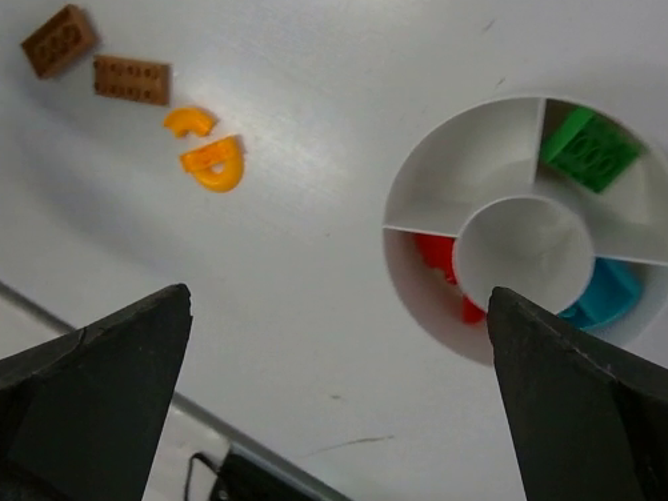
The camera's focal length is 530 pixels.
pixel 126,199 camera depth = 46 centimetres
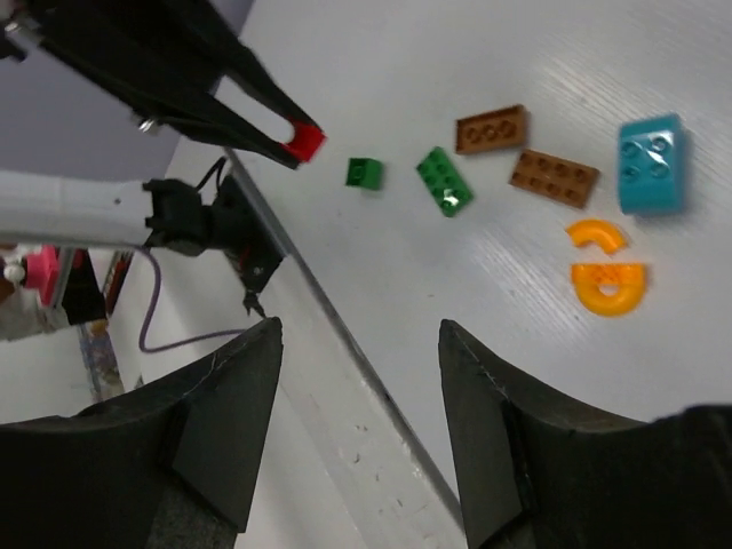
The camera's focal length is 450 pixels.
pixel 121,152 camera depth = 80 centimetres
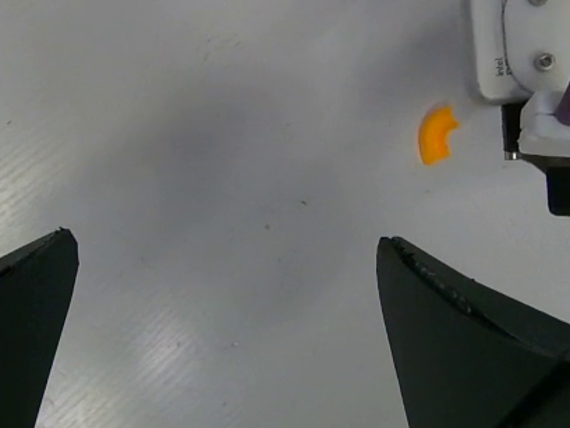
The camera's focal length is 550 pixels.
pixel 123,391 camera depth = 32 centimetres
